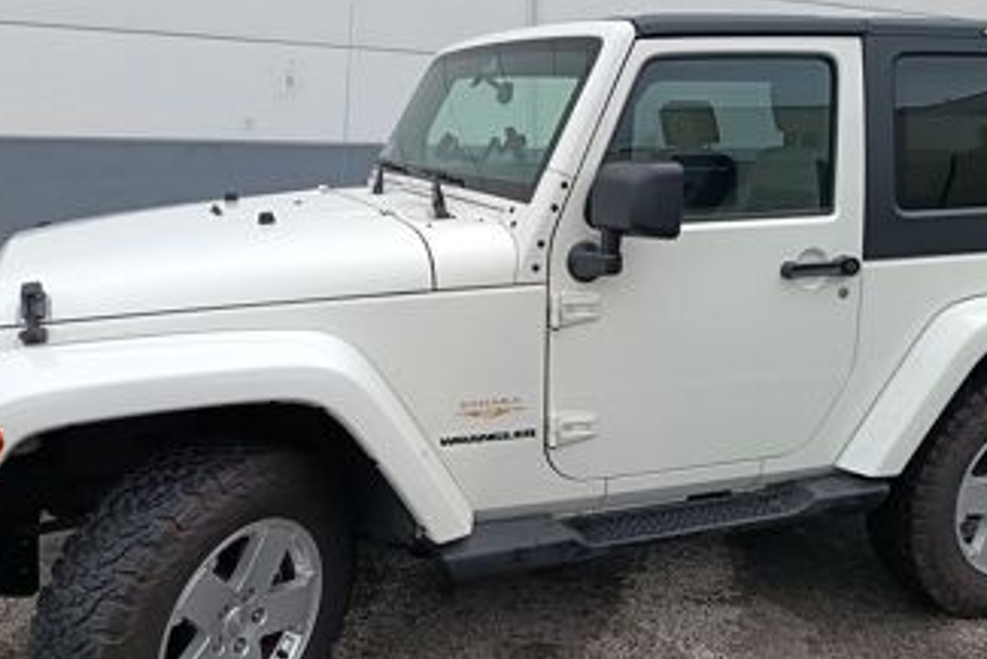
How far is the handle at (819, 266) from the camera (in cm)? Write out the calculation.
Edge pixels: (779, 269), (861, 266)
Physical size ≈ 22.2 cm
Size in the image = √((861 - 779)² + (269 - 266)²) = 82 px
Focal length ≈ 1010 px
Depth = focal length × physical size / size in the image = 1010 × 22.2 / 82 = 273.4 cm
